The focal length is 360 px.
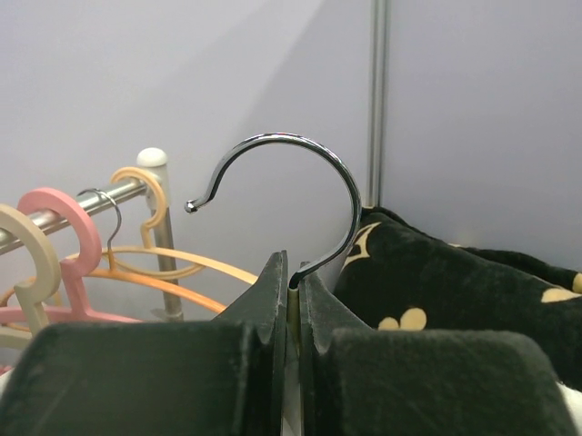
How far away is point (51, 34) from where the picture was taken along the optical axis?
42.4 centimetres

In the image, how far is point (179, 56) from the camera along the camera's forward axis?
0.53 metres

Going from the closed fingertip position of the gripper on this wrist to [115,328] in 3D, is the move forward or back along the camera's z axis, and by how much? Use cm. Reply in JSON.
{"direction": "back", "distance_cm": 11.5}

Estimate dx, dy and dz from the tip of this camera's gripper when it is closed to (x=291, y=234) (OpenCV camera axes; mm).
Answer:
(-10, 10, 612)

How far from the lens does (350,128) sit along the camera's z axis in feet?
2.59

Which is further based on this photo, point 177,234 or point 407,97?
point 407,97

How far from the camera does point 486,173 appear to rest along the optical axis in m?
0.68

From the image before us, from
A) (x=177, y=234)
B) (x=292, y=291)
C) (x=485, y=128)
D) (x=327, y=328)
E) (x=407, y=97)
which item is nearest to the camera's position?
(x=327, y=328)

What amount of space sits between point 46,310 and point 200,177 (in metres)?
0.33

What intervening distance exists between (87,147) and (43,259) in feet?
0.92

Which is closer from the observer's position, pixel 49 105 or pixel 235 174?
pixel 49 105

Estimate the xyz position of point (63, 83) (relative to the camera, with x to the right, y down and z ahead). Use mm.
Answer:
(-295, -175, 443)

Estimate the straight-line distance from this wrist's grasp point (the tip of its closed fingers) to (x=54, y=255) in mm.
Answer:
205

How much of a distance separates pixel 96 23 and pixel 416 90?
583 millimetres

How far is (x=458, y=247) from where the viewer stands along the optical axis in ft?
2.37

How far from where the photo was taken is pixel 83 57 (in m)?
0.45

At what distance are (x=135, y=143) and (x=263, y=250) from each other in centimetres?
31.6

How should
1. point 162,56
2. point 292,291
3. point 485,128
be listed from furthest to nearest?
point 485,128 → point 162,56 → point 292,291

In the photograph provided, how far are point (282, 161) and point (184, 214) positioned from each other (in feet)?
0.71

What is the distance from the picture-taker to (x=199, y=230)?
61.9 cm

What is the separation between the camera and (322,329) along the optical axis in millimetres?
75

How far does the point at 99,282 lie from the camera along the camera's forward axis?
52.9cm

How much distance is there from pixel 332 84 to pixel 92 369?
756 millimetres

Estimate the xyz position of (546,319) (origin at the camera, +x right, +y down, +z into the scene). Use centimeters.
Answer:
(35.4, 13.8, 49.5)

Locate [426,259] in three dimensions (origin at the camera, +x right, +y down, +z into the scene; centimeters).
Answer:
(23.9, 7.0, 65.5)

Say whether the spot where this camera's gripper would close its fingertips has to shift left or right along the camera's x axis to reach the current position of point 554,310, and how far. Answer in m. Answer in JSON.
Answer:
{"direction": "right", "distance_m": 0.369}

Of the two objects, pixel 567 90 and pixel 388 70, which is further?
pixel 388 70
